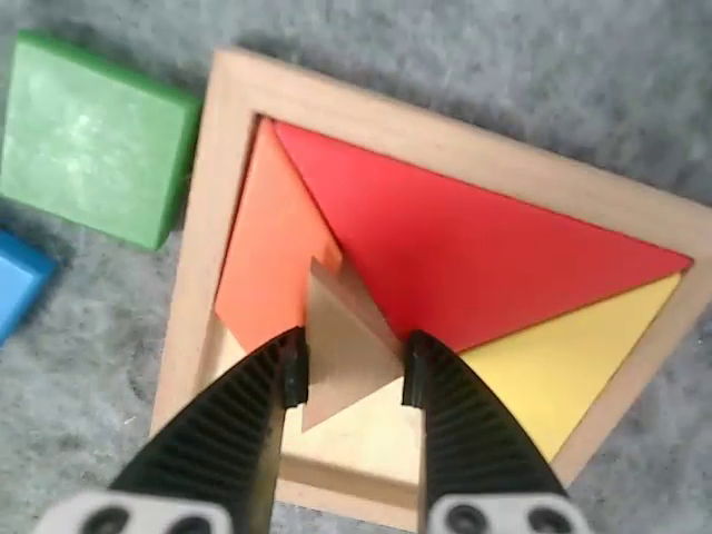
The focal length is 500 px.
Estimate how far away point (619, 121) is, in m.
0.111
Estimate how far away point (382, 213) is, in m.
0.110
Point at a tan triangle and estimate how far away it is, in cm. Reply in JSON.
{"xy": [339, 313], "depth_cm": 11.1}
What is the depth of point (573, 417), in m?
0.137
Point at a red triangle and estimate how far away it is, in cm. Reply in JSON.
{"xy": [467, 246], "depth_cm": 11.3}
